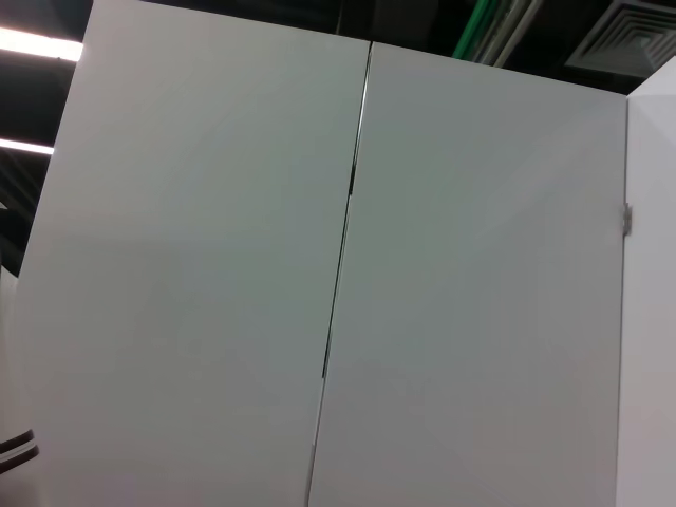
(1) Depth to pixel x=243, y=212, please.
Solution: Around 86.1 cm
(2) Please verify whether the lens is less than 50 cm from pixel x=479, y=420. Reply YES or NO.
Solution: NO
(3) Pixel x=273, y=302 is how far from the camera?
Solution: Around 83.4 cm
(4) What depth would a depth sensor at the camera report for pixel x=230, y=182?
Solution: Around 87.0 cm
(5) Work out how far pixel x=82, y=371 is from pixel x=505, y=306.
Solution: Around 55.1 cm
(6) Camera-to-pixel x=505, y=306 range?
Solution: Around 88.2 cm
